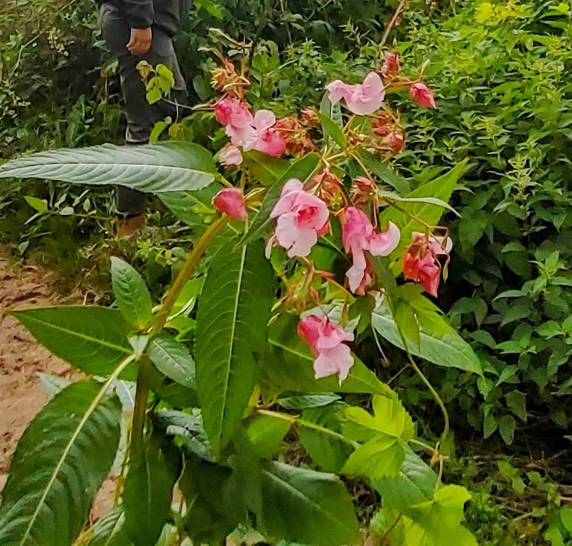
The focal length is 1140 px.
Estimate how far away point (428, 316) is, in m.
0.659
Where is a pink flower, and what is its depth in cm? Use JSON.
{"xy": [363, 244], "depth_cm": 58.6}
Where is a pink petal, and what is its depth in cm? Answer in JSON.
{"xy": [356, 229], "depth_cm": 58.5}
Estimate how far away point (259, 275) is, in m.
0.623
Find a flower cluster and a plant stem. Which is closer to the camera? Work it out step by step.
Flower cluster: pixel (331, 195), depth: about 58.6 cm
Plant stem: pixel (158, 328), depth: about 67.6 cm
Comparison: 58.6 < 67.6
Closer: flower cluster
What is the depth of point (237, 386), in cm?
62.2
